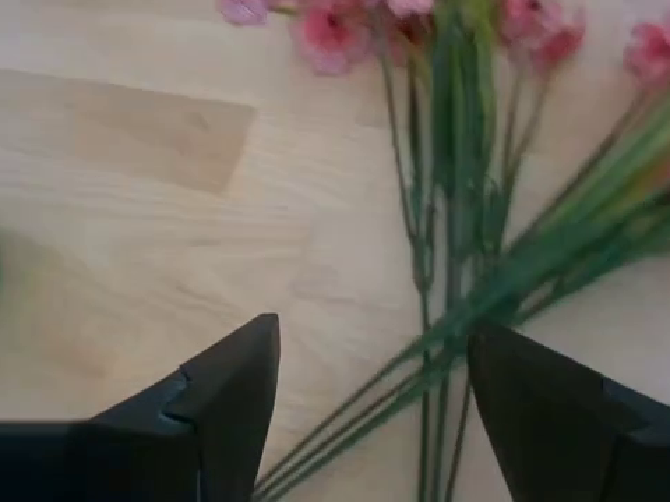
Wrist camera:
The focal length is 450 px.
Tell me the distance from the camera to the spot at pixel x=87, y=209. Around 22.5cm.
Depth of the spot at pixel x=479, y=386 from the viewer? About 9.7cm.
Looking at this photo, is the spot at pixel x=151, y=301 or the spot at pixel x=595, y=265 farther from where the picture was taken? The spot at pixel x=151, y=301, I'd say.
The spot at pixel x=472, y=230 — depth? 18.5cm.
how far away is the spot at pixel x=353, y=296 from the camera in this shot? About 18.8cm.
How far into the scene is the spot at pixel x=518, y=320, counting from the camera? Maybe 17.2cm.
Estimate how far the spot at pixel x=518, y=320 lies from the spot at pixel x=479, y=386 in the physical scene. Close to 8.4cm.
